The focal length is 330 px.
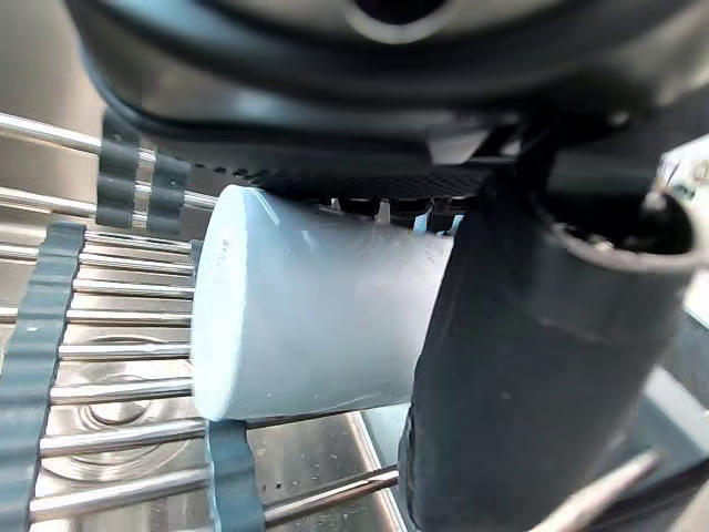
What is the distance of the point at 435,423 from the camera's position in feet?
0.227

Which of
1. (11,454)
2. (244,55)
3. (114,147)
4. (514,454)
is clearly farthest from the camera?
(114,147)

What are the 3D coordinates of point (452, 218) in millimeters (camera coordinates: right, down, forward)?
(31, -24, 121)

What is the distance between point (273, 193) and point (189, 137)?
33 millimetres

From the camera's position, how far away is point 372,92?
4.3cm

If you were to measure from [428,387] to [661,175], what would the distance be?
5.3cm

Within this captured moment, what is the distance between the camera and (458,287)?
0.199 feet

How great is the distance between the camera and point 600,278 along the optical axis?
43 millimetres

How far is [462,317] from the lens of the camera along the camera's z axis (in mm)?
60

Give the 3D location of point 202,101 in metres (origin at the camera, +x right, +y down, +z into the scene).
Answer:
(-0.024, -0.026, 0.047)

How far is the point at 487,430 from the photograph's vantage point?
0.061 m

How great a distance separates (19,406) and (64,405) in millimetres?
13

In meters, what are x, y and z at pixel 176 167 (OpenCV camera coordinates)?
(-0.092, -0.055, 0.158)

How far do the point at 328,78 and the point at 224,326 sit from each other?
62 millimetres

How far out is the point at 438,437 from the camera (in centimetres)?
7.0

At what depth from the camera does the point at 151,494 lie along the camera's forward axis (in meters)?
0.093

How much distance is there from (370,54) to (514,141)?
25 mm

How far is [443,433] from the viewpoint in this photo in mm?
68

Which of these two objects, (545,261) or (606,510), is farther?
(606,510)

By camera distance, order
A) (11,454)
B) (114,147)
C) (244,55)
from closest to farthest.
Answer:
1. (244,55)
2. (11,454)
3. (114,147)

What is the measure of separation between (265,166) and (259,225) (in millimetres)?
19

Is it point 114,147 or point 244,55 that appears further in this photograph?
point 114,147
